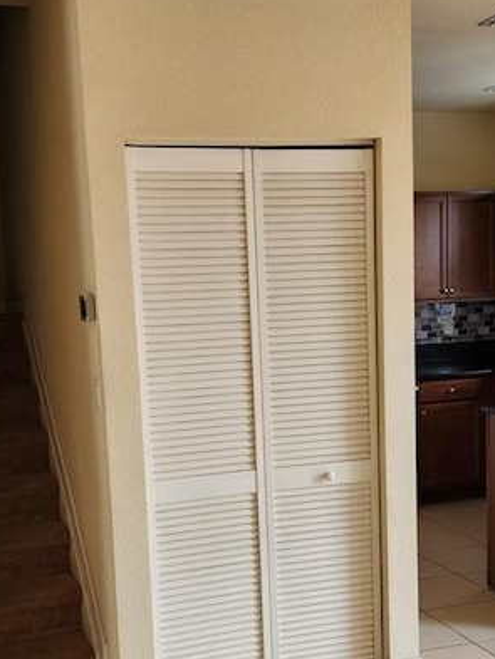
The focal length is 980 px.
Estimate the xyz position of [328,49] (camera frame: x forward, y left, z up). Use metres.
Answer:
(3.40, -0.27, 0.94)

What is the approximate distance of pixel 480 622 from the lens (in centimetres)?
419

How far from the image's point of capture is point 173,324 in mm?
3342

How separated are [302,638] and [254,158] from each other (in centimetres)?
173

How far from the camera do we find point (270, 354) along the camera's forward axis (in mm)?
3461

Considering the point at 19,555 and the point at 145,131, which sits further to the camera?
the point at 19,555

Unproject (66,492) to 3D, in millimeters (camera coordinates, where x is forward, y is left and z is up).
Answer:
(4165, 774, -699)

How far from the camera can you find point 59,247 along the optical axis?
3873 mm

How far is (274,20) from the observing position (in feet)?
10.9

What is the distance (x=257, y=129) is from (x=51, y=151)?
38.1 inches

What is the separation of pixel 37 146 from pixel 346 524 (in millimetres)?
2055

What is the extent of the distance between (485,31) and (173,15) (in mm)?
2059

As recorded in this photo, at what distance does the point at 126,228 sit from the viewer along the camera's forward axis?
10.6 feet

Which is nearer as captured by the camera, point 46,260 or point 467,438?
point 46,260

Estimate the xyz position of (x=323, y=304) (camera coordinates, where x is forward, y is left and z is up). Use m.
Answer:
(3.51, -0.27, 0.09)

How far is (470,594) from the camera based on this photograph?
458 cm

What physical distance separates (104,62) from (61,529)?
197cm

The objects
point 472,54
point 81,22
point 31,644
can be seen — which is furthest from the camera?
point 472,54

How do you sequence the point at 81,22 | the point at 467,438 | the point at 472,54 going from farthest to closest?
the point at 467,438, the point at 472,54, the point at 81,22

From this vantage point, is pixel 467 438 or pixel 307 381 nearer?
pixel 307 381

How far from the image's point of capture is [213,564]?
3.41 metres

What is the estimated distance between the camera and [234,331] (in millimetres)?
3418

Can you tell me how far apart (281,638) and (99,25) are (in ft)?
7.12
